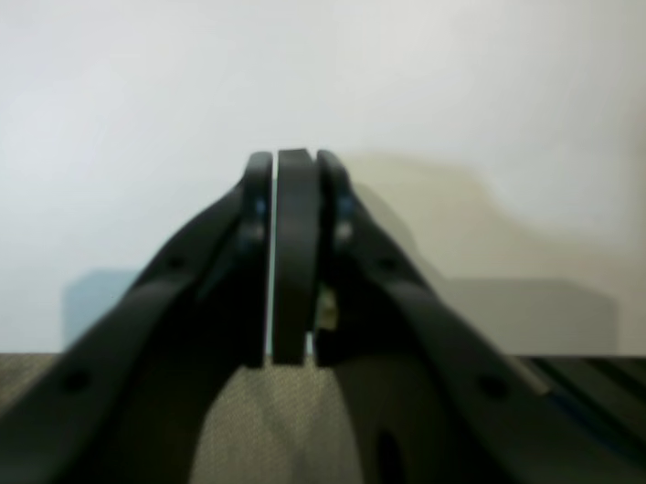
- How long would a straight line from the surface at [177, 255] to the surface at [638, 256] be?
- approx 12.3 cm
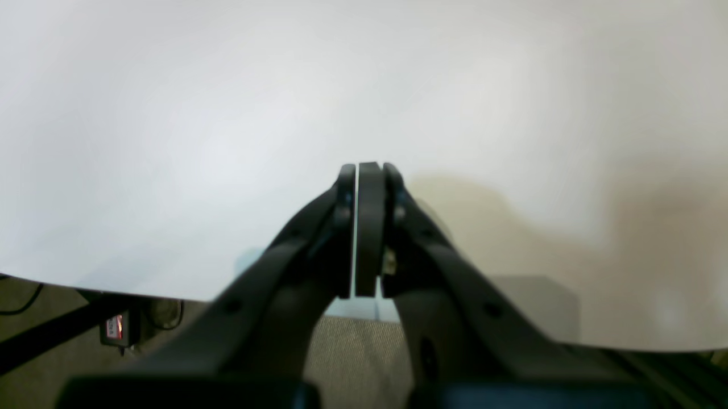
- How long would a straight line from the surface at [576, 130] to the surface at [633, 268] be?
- approx 6.8 cm
